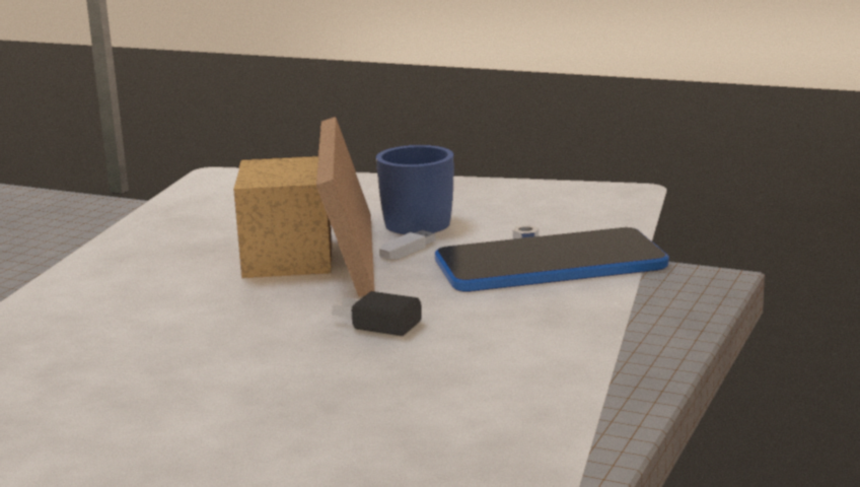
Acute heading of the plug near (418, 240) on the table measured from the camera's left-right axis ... 50°
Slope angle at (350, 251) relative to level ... 90°
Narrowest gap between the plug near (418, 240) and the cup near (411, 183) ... 9 millimeters
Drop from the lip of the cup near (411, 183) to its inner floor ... 47 millimeters
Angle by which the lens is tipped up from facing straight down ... 71°
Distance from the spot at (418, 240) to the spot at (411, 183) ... 44 millimeters
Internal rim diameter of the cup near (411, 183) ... 47 millimeters
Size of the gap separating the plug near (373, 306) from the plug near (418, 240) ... 92 millimeters
